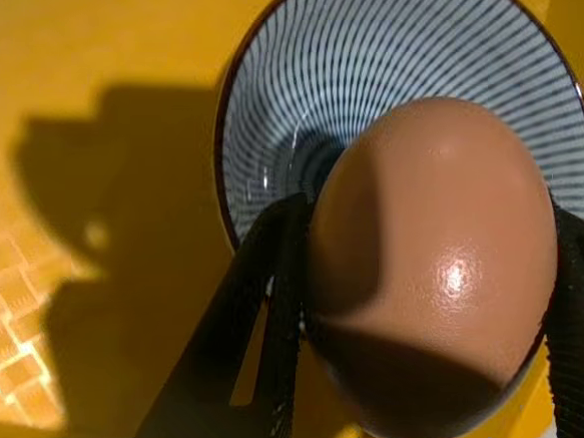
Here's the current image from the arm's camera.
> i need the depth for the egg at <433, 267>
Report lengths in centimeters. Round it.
10 cm
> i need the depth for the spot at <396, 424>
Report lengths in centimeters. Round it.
11 cm
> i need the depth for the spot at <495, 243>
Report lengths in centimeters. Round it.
10 cm
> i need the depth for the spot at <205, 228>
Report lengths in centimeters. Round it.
21 cm
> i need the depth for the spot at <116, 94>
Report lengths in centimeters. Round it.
21 cm
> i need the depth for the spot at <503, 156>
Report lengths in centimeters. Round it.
10 cm
